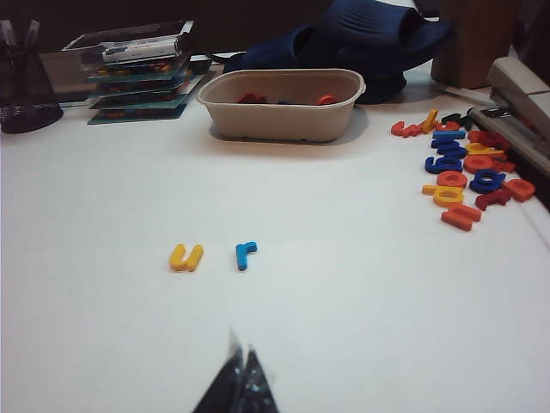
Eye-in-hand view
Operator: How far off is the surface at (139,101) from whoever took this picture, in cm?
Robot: 54.6 centimetres.
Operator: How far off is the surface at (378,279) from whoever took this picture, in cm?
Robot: 27.0 centimetres.
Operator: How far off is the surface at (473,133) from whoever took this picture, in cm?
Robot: 40.8 centimetres.
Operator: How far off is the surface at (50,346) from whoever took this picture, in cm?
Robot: 24.9 centimetres.
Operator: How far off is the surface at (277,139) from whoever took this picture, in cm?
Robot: 44.8 centimetres.
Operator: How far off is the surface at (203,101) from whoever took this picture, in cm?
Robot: 43.2 centimetres.
